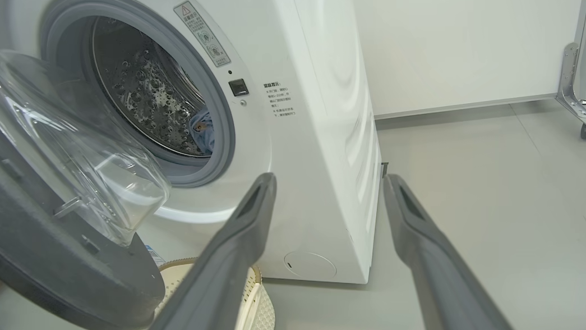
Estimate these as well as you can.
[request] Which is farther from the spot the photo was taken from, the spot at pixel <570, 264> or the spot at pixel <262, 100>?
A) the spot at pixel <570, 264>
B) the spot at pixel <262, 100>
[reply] A) the spot at pixel <570, 264>
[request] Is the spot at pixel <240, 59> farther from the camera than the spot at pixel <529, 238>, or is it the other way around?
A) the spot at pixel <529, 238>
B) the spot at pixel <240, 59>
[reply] A) the spot at pixel <529, 238>
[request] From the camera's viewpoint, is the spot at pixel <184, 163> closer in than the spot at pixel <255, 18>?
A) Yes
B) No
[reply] B) No
